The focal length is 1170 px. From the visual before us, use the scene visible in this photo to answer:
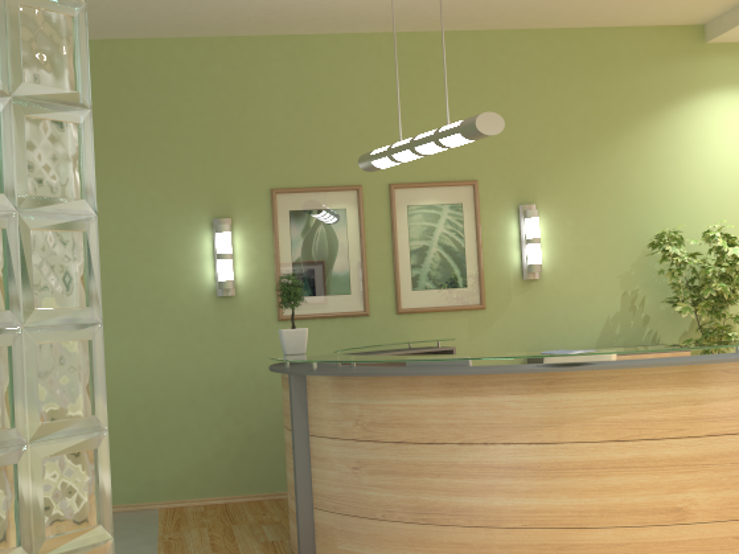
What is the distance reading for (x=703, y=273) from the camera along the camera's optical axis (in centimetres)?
885

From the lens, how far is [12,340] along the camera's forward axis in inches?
77.7

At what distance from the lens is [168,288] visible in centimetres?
868

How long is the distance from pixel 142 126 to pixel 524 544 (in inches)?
184

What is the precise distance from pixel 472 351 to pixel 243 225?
6.56 ft

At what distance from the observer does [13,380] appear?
6.47ft

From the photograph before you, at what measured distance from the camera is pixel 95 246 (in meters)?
2.17

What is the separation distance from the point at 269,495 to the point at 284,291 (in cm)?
230

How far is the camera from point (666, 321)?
934 centimetres

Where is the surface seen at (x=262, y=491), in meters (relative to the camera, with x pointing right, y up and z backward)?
(-0.80, -1.60, -8.74)

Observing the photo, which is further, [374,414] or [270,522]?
[270,522]

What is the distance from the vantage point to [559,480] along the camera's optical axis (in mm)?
5407

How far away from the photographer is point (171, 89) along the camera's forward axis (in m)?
8.72

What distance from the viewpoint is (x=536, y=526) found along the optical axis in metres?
5.43

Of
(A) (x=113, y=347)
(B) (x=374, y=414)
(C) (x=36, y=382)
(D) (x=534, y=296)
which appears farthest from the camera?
(D) (x=534, y=296)

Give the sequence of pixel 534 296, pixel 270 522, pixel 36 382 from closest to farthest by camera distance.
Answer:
pixel 36 382, pixel 270 522, pixel 534 296

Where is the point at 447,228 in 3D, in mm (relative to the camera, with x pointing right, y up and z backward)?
(599, 377, -9058)

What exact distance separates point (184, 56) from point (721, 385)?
4977mm

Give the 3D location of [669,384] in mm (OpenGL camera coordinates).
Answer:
(1358, -485, -5372)

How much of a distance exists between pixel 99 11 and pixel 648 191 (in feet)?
14.6

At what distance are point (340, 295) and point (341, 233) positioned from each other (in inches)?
18.6

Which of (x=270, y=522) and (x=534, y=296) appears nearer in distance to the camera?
(x=270, y=522)
